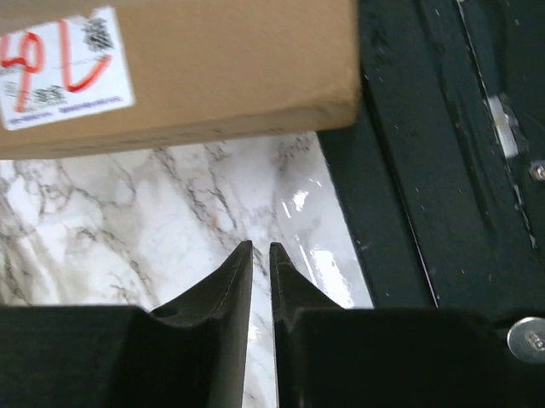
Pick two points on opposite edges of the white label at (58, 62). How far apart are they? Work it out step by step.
Physical span ≈ 4.2 cm
Edges: (50, 23), (70, 118)
Span in the image = √((70 - 50)² + (118 - 23)²) = 97 px
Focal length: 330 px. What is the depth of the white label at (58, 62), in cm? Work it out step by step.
Distance from the camera = focal length × physical span / span in the image = 330 × 4.2 / 97 = 14.3 cm
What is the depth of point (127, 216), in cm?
26.4
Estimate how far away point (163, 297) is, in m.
0.27
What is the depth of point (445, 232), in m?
0.21
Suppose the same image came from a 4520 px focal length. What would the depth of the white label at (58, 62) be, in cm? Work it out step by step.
Distance from the camera = focal length × physical span / span in the image = 4520 × 4.2 / 97 = 195.7 cm
